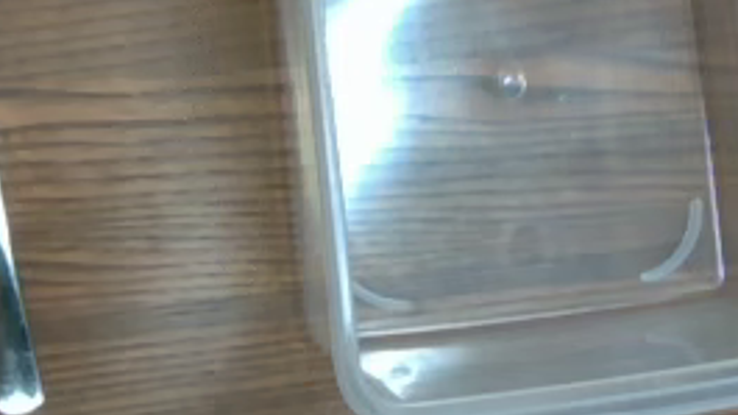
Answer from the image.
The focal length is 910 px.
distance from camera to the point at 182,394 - 0.291 m
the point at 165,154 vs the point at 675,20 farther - the point at 675,20
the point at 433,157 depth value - 0.315 m
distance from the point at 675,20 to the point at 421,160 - 0.118 m
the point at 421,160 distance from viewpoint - 0.314 m
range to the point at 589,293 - 0.328 m
